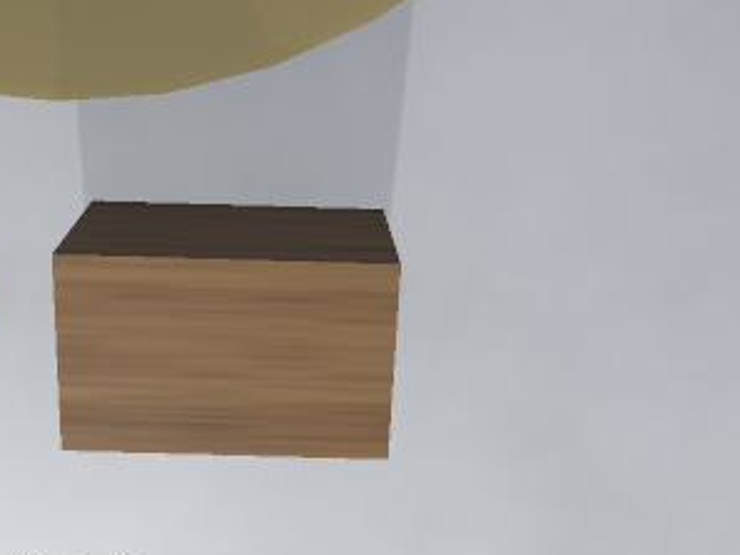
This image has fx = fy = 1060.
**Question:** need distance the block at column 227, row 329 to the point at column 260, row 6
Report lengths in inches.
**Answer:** 2.1 inches

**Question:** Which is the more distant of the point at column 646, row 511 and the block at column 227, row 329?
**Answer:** the point at column 646, row 511

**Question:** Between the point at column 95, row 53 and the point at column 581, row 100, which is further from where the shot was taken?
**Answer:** the point at column 581, row 100

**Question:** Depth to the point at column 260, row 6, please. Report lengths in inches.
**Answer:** 6.9 inches

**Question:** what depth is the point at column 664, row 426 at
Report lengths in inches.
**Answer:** 8.8 inches

